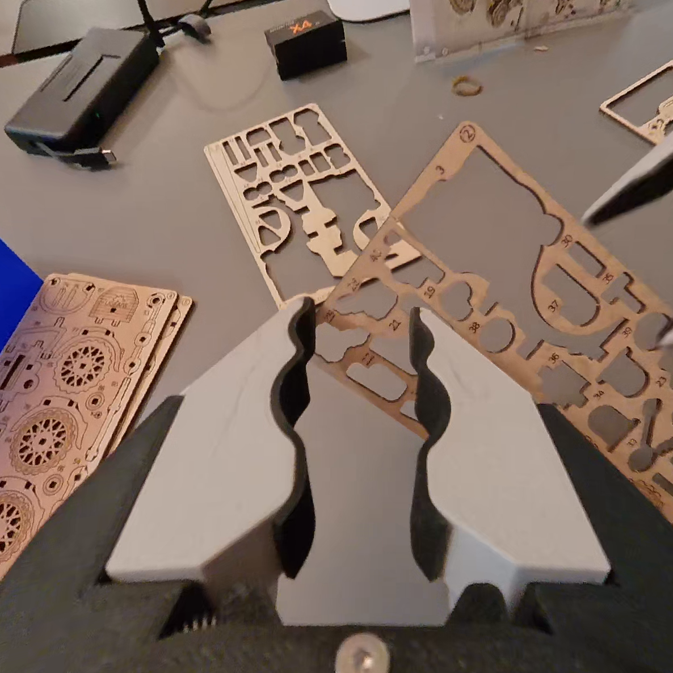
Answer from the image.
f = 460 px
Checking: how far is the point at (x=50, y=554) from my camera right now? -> 6.8 centimeters
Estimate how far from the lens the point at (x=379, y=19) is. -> 39.4 centimeters
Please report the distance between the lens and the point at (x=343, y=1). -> 40.9 centimeters
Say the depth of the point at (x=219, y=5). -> 44.4 centimeters
